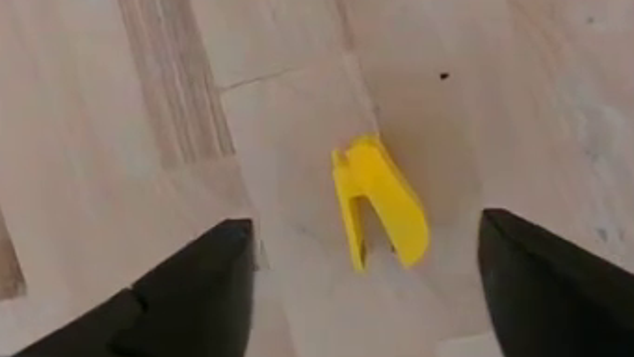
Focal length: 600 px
Looking at this photo, what's the depth of the spot at pixel (162, 212)?
[A] 4.6 centimetres
[B] 2.2 centimetres
[C] 9.7 centimetres
[D] 20.5 centimetres
D
Where along the depth axis is the spot at pixel (404, 222), counting from the camera?
[A] 17.5 centimetres
[B] 8.0 centimetres
A
Is the spot at pixel (80, 302) further back in the scene than the spot at pixel (211, 283)?
[A] Yes
[B] No
A
Estimate the camera's range to the spot at pixel (320, 8).
[A] 18.2 centimetres
[B] 12.2 centimetres
[C] 40.3 centimetres
[D] 27.1 centimetres
A
Please determine how far apart the spot at pixel (25, 8) and the spot at pixel (80, 302) are.
[A] 15.2 centimetres
[B] 10.5 centimetres
B
From where this photo was taken, how far away is the spot at pixel (25, 8)?
[A] 19.9 centimetres
[B] 34.5 centimetres
A
how far away is the spot at pixel (320, 8) from the spot at pixel (34, 339)
[A] 10.0 centimetres
[B] 6.3 centimetres
[C] 16.1 centimetres
C
So how far away from us is the spot at pixel (34, 339) in this picture?
[A] 22.6 centimetres
[B] 12.9 centimetres
A
